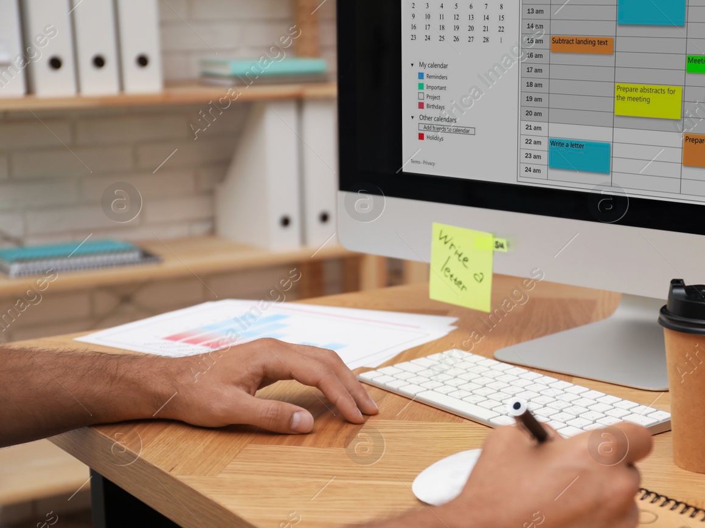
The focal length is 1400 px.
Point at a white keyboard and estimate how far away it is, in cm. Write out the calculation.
Pixel: (504, 384)
Endpoints: (358, 375), (671, 425)
Span in the image = sqrt((671 - 358)^2 + (425 - 375)^2) = 317 px
Real span: about 25.7 cm
Distance from the camera = focal length * real span / span in the image = 1400 * 25.7 / 317 = 113.5 cm
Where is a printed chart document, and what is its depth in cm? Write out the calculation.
Pixel: (280, 325)
Endpoints: (79, 337), (452, 329)
Span in the image = sqrt((452 - 79)^2 + (337 - 329)^2) = 373 px
Real span: about 35.8 cm
Distance from the camera = focal length * real span / span in the image = 1400 * 35.8 / 373 = 134.4 cm
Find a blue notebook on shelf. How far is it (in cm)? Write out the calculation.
Pixel: (263, 70)
Endpoints: (199, 71), (327, 69)
Span in the image = sqrt((327 - 199)^2 + (71 - 69)^2) = 128 px
Real span: about 20.2 cm
Distance from the camera = focal length * real span / span in the image = 1400 * 20.2 / 128 = 220.9 cm
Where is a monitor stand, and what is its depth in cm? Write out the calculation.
Pixel: (604, 347)
Endpoints: (496, 356), (663, 343)
Span in the image = sqrt((663 - 496)^2 + (356 - 343)^2) = 168 px
Real span: about 15.0 cm
Distance from the camera = focal length * real span / span in the image = 1400 * 15.0 / 168 = 125.0 cm
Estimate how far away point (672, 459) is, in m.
1.032
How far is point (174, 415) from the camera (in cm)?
110.6
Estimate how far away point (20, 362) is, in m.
1.167
